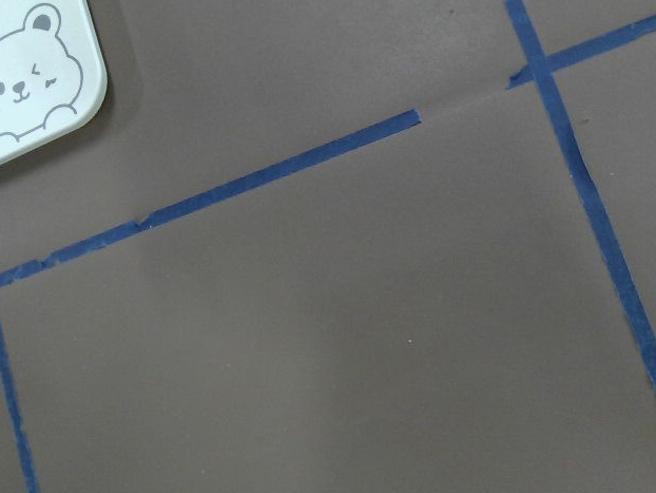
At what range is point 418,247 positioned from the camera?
28.7cm

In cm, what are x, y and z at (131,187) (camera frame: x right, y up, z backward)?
(-13.3, 4.0, -33.0)

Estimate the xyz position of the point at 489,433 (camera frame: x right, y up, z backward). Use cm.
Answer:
(9.1, -10.5, -27.4)

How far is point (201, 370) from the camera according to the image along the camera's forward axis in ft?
1.028

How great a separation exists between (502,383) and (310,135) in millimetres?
185

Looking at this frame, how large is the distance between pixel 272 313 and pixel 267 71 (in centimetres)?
15.4

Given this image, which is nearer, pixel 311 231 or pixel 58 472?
pixel 311 231

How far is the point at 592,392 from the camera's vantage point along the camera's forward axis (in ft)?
0.863

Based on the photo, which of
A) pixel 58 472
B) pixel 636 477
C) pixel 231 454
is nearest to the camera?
pixel 636 477

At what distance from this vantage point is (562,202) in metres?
0.271

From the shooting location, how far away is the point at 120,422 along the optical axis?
32.4cm

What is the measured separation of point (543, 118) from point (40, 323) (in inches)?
13.87

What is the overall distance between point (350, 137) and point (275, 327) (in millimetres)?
126

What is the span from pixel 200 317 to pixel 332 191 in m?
0.117

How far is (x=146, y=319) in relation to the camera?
1.061 feet

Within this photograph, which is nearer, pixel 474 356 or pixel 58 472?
pixel 474 356

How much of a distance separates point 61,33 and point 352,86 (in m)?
0.216

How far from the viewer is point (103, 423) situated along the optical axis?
0.327 meters

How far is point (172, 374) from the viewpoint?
12.50 inches

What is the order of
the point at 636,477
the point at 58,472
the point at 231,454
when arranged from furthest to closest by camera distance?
the point at 58,472, the point at 231,454, the point at 636,477

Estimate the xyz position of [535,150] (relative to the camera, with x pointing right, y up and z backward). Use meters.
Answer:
(0.117, 0.054, -0.275)

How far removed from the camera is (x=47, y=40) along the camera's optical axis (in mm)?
349

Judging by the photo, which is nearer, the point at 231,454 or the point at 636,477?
the point at 636,477
